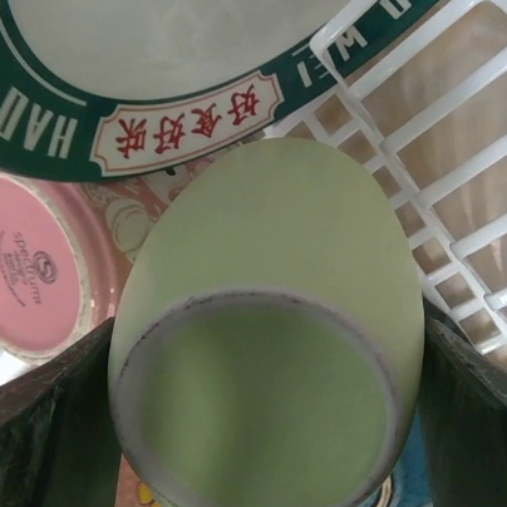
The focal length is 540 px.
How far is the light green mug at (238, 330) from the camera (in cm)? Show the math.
Actual size: about 6.3 cm
Endpoints: (117, 313), (420, 356)
Apparent size = sqrt((420 - 117)^2 + (356 - 313)^2) = 306 px
Depth = focal length * actual size / apparent size = 540 * 6.3 / 306 = 11.1 cm
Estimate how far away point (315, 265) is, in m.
0.107
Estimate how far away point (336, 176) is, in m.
0.139
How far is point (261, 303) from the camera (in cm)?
10.1
